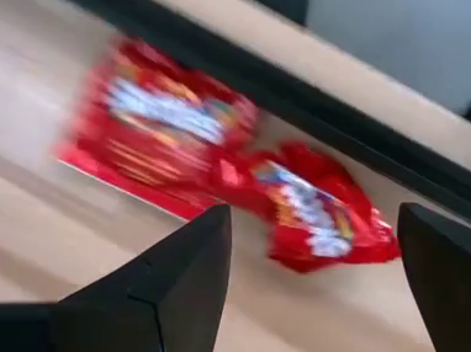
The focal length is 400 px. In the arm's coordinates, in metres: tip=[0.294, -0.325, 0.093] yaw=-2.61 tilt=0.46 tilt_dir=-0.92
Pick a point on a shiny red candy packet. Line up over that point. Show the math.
Shiny red candy packet: pixel (292, 186)
Where the gripper would land: (315, 207)
Error right in the picture ≈ -0.010 m
Error up in the picture ≈ 0.009 m
Picture right, in the arm's axes = (cos(yaw), sin(yaw)) = (cos(-2.61), sin(-2.61)) = (-0.862, -0.507)
Picture up, in the arm's axes = (-sin(yaw), cos(yaw)) = (0.507, -0.862)
Move = error right × picture right + error up × picture up = -0.010 × (-0.862, -0.507) + 0.009 × (0.507, -0.862) = (0.013, -0.003) m
Target = tip + move = (0.294, -0.325) + (0.013, -0.003) = (0.307, -0.328) m
Length of the move = √(0.013² + (-0.003)²) = 0.013 m
Lined up before the move (within 0.02 m)? 0.013 < 0.02, so yes
